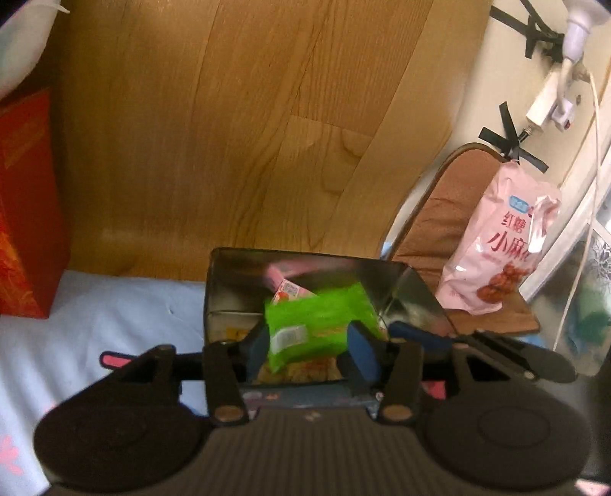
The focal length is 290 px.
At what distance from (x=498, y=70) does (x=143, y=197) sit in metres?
0.452

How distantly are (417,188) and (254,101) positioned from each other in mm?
226

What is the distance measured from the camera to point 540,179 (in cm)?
39.7

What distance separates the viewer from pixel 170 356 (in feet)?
0.272

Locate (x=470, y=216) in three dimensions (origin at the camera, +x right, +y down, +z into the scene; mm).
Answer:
(236, -67, 374)

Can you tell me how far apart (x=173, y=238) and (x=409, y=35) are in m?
0.328

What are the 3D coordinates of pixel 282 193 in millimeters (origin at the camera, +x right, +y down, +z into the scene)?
(-34, -75, 305)

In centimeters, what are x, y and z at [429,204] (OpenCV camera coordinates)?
(15.7, -7.8, 35.7)

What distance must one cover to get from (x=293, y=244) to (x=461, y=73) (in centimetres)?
29.6

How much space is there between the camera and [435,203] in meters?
0.356

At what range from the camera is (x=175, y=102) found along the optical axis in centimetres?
20.2

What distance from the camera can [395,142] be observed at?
0.279 metres

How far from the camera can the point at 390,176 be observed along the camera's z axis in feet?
1.038

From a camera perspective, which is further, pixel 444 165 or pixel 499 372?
pixel 444 165

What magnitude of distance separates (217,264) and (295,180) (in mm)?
131

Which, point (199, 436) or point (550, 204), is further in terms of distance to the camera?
point (550, 204)

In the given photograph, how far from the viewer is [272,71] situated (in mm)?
204

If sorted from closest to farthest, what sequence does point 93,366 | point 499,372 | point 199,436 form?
point 199,436 < point 499,372 < point 93,366

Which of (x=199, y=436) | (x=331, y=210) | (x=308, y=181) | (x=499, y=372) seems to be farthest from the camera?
(x=331, y=210)

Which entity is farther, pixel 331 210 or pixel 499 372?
pixel 331 210

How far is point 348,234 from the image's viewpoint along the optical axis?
0.378 meters

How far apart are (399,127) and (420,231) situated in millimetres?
168

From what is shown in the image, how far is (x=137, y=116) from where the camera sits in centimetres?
19.8
